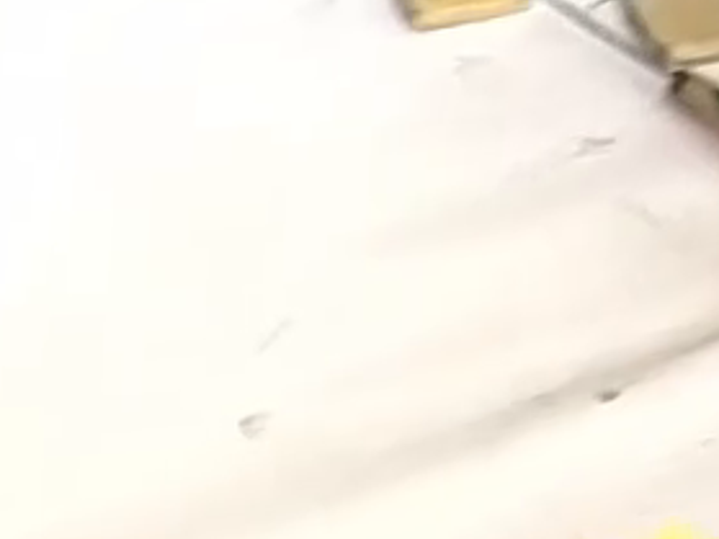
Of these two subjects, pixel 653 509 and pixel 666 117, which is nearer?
pixel 653 509

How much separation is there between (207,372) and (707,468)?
12.6cm

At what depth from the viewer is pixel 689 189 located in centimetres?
40.8

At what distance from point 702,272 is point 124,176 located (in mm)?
163

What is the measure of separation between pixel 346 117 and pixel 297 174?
0.081ft

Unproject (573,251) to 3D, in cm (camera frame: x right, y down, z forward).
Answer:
(5.6, -0.5, 40.4)

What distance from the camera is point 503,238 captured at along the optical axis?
16.07 inches

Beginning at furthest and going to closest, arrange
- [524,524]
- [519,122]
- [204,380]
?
[519,122] → [204,380] → [524,524]

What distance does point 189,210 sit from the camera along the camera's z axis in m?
0.426

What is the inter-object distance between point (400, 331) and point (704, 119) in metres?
0.104

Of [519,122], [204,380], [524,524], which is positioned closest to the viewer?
[524,524]

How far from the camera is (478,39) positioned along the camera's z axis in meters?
0.450

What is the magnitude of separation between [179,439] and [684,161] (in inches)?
6.07

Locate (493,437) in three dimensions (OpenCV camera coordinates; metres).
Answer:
(0.032, 0.040, 0.365)

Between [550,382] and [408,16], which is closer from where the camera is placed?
[550,382]

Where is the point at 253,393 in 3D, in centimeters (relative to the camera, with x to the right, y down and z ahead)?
(-2.6, 3.1, 38.1)

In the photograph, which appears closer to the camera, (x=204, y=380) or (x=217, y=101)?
(x=204, y=380)

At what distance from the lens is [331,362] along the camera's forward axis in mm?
384

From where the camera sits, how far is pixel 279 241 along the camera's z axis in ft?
1.345

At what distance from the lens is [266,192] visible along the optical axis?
16.71 inches

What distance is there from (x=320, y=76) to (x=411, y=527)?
0.155 m

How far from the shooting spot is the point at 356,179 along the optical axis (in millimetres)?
424

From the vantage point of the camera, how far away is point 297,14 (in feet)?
1.543
